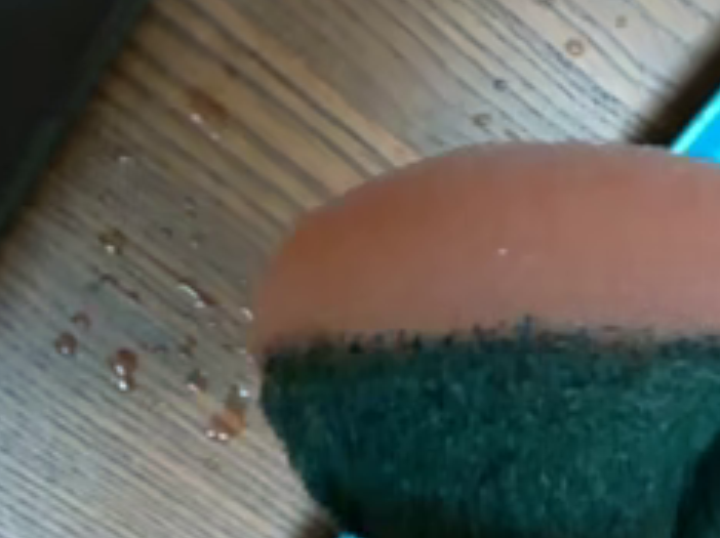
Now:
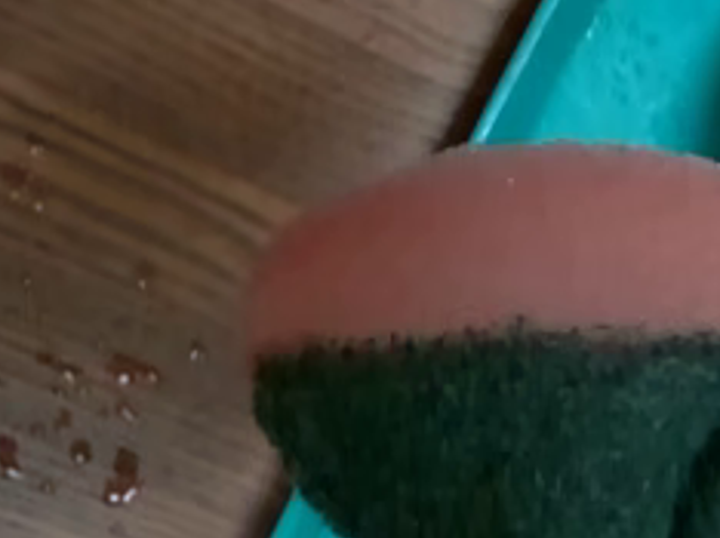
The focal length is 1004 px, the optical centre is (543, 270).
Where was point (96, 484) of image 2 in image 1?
[203, 415]
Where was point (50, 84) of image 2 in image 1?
[260, 22]
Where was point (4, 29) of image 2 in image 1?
out of view
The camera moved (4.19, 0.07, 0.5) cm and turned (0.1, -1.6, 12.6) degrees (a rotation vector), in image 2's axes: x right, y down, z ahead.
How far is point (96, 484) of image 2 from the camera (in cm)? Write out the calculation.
Match in image 1: (203, 415)
Lens distortion: small
Without the rotation = (203, 415) rotated by (-0.1, 1.6, -12.6) degrees = (273, 483)
Shift in x = 273 - 96 = 177 px
Pixels from centre = 273 - 543 = -270 px
Depth = (focal length * move right - pixels from centre * move ahead) / shift = (1004 * 4.19 - (-270) * 0.5) / 177 = (4206.76 - (-135)) / 177 = 4341.76 / 177 = 24.5 cm
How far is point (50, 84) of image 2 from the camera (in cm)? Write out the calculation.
Match in image 1: (260, 22)
Lens distortion: small
Without the rotation = (260, 22) rotated by (-0.1, 1.6, -12.6) degrees = (243, 90)
Shift in x = 243 - 50 = 193 px
Pixels from centre = 243 - 543 = -300 px
Depth = (focal length * move right - pixels from centre * move ahead) / shift = (1004 * 4.19 - (-300) * 0.5) / 193 = (4206.76 - (-150)) / 193 = 4356.76 / 193 = 22.6 cm
